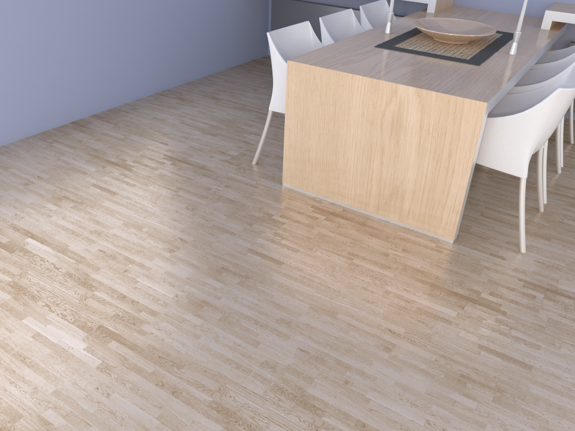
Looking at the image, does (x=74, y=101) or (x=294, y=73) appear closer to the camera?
(x=294, y=73)

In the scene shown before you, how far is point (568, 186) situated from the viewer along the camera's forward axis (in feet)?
10.4

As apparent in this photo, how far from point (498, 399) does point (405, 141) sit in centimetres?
121

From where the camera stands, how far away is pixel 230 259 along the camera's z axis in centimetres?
239

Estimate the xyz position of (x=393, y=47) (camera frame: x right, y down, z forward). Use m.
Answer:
(0.60, -0.95, 2.96)

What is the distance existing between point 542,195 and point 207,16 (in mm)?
3121

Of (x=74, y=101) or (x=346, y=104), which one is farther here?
(x=74, y=101)

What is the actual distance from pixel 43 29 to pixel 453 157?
2634 millimetres

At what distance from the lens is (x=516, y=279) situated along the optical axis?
2.36 meters

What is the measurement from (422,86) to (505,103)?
2.12 feet

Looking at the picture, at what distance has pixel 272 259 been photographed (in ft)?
7.89

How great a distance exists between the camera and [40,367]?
5.95ft

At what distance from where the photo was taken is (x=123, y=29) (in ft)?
12.6

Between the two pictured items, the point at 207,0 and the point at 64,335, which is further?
the point at 207,0

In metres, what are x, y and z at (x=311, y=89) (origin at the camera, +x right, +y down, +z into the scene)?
(0.12, -0.64, 2.65)

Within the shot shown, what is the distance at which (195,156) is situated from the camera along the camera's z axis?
331 cm

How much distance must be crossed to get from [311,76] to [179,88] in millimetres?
2143

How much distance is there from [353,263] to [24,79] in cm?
241

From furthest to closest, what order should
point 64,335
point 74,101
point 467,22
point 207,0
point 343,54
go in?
point 207,0 > point 74,101 > point 467,22 > point 343,54 > point 64,335

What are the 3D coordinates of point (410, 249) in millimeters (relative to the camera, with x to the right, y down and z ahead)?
(593, 162, 2526)

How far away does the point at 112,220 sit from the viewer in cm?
263

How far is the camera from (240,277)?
2.29m

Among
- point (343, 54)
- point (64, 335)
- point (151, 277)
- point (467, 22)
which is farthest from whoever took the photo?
point (467, 22)
